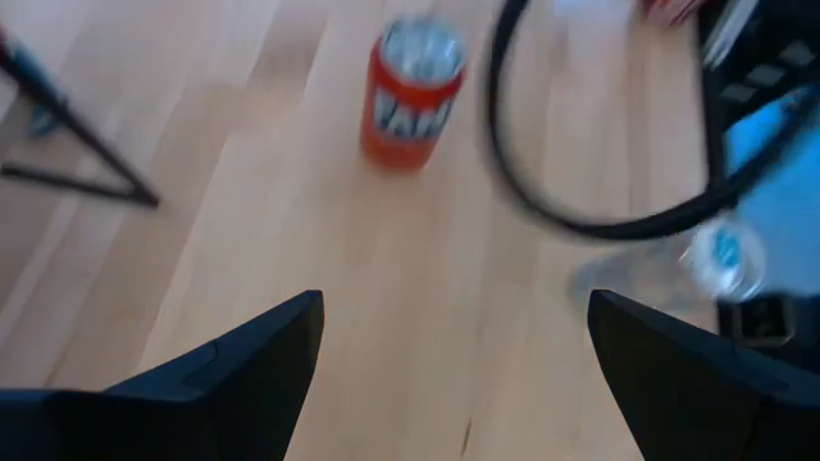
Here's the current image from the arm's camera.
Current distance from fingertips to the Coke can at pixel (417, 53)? 0.203 m.
